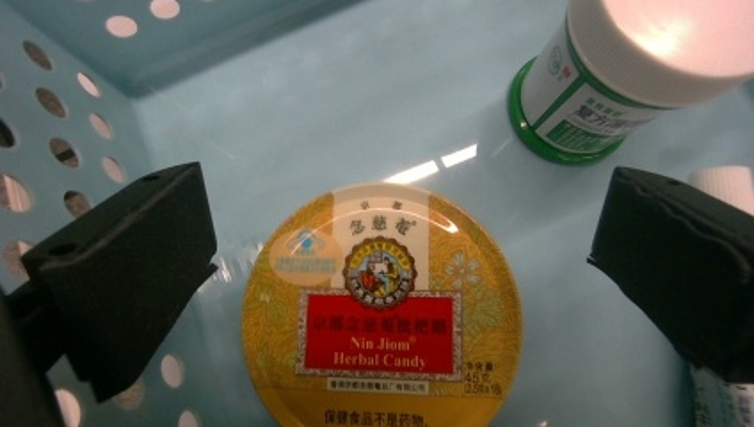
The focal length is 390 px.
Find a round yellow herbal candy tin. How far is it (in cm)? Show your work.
Location: (381, 317)
Endpoints: (242, 305), (520, 305)
Size in the image = 520 - 242 = 278 px
True size ≈ 7.0 cm
Depth = focal length · true size / size in the image = 390 · 7.0 / 278 = 9.8 cm
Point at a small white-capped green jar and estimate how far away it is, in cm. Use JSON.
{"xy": [639, 57], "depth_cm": 7.3}
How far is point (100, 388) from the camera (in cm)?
6.0
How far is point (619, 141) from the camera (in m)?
0.119
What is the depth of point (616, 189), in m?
0.078
